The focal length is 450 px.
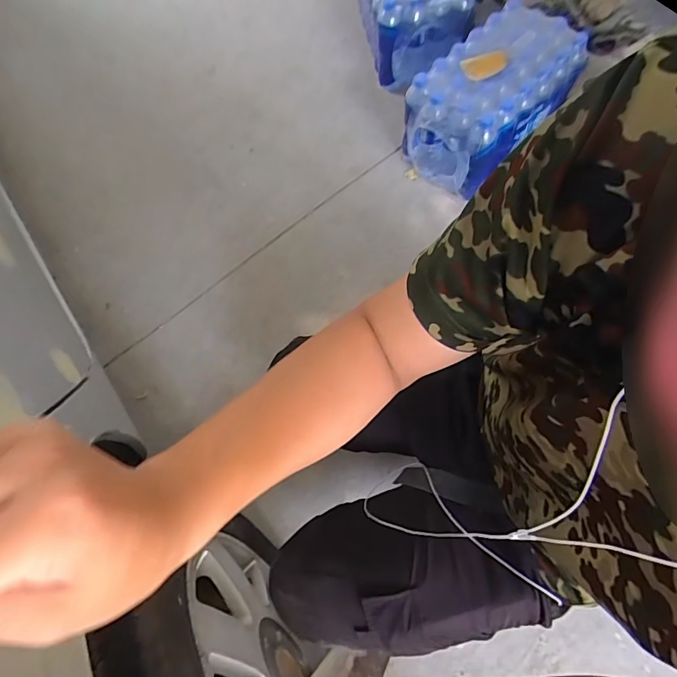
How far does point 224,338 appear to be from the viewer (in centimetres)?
103.9

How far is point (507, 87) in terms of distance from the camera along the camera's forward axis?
1041mm

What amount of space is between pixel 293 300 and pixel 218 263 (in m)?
0.21

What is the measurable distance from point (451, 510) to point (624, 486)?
322 millimetres

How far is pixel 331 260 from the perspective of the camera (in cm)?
112.2

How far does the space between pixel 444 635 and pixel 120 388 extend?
81.4 centimetres

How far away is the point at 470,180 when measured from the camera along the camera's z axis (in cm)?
109.6

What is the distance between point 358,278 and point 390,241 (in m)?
0.16

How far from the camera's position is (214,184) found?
1227 millimetres

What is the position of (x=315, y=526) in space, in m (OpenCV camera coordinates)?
(-0.036, 0.291, 0.694)

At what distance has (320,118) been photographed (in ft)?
4.14

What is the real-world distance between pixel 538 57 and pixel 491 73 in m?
0.14

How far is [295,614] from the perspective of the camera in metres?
0.62

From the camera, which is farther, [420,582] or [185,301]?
[185,301]

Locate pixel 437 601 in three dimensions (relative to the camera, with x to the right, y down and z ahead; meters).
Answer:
(0.119, 0.316, 0.541)

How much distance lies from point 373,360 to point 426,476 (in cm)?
33.5

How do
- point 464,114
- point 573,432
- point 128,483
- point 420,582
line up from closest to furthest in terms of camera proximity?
point 128,483, point 573,432, point 420,582, point 464,114

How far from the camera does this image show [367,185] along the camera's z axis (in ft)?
3.93

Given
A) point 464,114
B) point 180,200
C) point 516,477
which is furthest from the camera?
point 180,200

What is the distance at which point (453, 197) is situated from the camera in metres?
1.17

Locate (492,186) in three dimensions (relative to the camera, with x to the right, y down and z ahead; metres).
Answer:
(0.102, -0.101, 0.296)

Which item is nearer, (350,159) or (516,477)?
(516,477)
